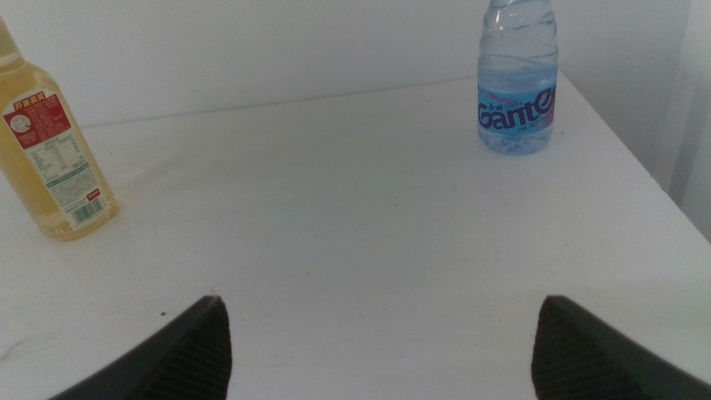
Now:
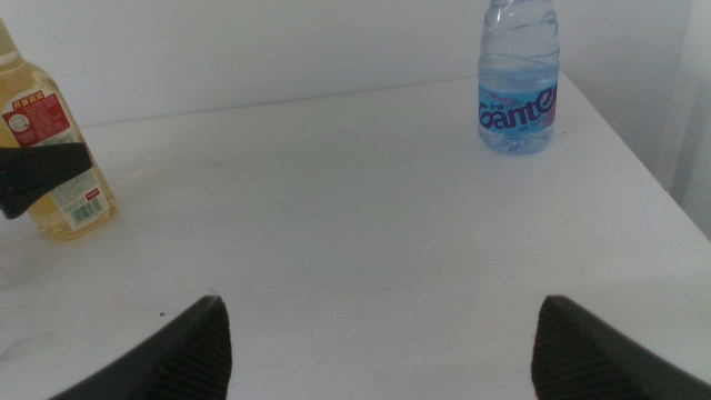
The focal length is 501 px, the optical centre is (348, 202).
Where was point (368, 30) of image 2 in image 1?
[367, 31]
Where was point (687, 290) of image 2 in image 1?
[685, 290]
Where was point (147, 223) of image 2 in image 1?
[147, 224]
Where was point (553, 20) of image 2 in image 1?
[552, 21]
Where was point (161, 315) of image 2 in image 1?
[162, 314]
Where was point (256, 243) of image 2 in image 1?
[256, 243]
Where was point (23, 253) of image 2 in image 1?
[24, 254]
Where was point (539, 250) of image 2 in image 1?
[538, 250]
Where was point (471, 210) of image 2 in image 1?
[470, 210]
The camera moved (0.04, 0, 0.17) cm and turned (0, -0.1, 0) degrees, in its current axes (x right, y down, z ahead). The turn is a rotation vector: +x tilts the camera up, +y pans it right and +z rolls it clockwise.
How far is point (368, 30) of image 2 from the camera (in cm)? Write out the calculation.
In image 1: (367, 31)
Lens distortion: small
Corrected for the turn = (367, 31) rotated by (0, 0.1, 0) degrees = (368, 31)
Shift in y = 31 - 30 = 1 px, too small to triangulate
Depth by eye ≈ 58.1 cm
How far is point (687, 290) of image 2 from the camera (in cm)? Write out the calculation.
In image 1: (685, 290)
Lens distortion: small
Corrected for the turn = (685, 290) rotated by (0, 0.1, 0) degrees = (686, 290)
Shift in x = 686 - 687 = -1 px, too small to triangulate
Depth by eye ≈ 29.8 cm
